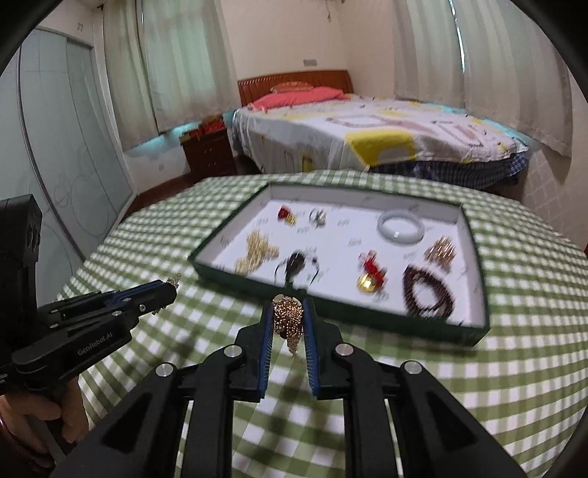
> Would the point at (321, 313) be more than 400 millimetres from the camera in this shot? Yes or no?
No.
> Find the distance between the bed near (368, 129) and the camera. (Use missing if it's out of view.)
About 525 millimetres.
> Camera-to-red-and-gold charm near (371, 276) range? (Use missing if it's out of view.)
About 223 millimetres.
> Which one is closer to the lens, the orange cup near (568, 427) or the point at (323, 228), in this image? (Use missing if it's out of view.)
missing
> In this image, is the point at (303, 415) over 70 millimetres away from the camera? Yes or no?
Yes.
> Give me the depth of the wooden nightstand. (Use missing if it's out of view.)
About 1915 millimetres.
